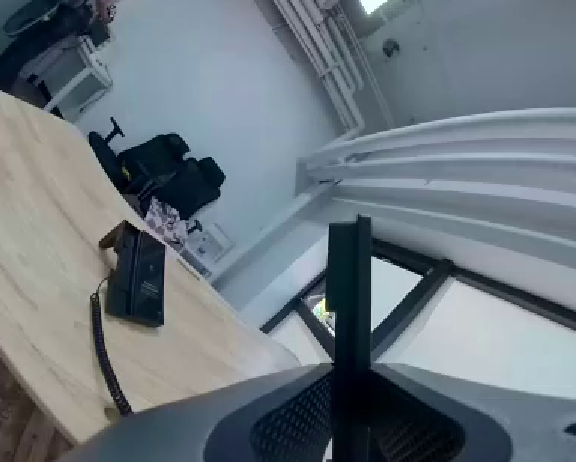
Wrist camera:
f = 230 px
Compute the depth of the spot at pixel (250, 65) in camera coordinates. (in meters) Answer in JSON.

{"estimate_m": 2.498}

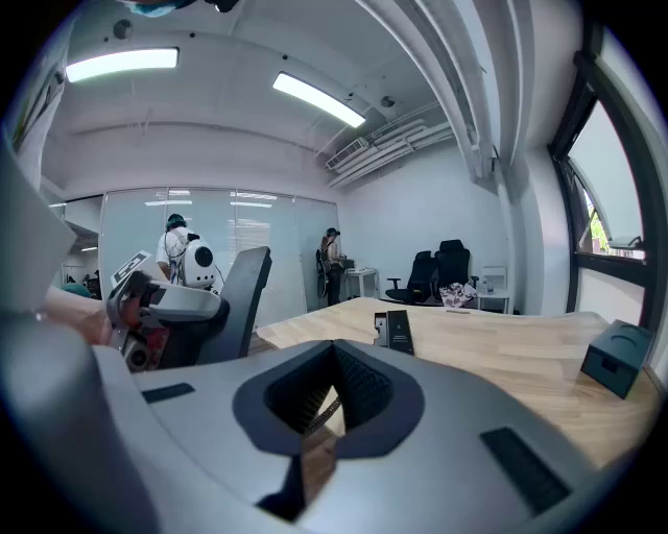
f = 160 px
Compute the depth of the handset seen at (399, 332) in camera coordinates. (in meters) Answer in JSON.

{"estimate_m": 0.445}

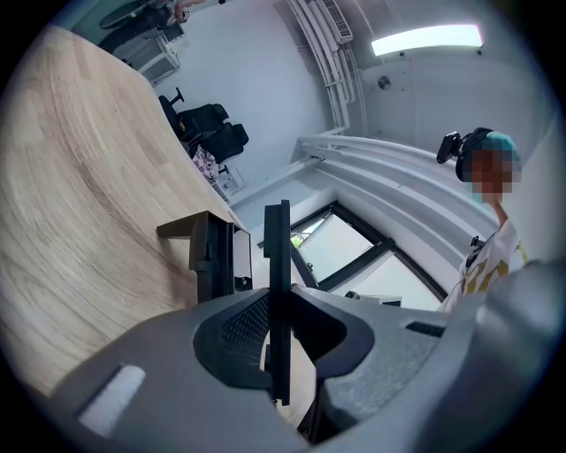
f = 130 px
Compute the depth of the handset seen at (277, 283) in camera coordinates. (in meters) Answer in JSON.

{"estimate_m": 0.100}

